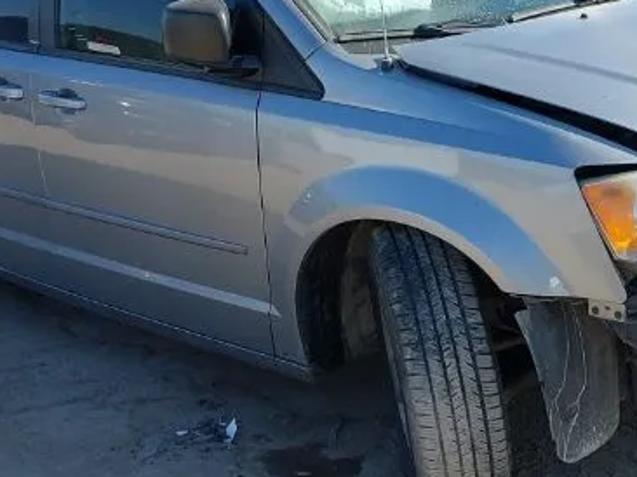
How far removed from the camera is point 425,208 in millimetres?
2973

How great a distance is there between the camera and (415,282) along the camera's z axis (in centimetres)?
305

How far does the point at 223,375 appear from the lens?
4.39m

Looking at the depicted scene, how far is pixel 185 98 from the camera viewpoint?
12.0 ft

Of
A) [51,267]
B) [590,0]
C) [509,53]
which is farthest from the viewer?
[51,267]

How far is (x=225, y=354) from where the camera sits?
3.90m

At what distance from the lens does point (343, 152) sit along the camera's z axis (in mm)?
3189

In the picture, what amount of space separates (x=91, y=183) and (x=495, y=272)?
1.79 m

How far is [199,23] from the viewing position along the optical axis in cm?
329

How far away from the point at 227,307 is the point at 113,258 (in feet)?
2.00

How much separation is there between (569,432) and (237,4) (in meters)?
1.60

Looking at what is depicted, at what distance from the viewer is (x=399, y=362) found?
3.13m

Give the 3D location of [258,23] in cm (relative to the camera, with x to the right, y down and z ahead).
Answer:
(-18, -64, 345)

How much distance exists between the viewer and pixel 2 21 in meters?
4.52

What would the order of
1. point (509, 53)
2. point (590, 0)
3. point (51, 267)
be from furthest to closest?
1. point (51, 267)
2. point (590, 0)
3. point (509, 53)

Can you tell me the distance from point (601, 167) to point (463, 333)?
585 mm

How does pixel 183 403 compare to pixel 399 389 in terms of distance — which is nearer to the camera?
pixel 399 389

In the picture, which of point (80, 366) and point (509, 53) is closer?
point (509, 53)

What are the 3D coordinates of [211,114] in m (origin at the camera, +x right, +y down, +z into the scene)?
(-0.32, -0.38, 3.58)

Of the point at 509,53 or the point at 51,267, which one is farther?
the point at 51,267

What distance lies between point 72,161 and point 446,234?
5.74 feet

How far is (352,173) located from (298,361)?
2.34 feet

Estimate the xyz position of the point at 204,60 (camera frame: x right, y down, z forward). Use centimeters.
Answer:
(-32, -51, 336)
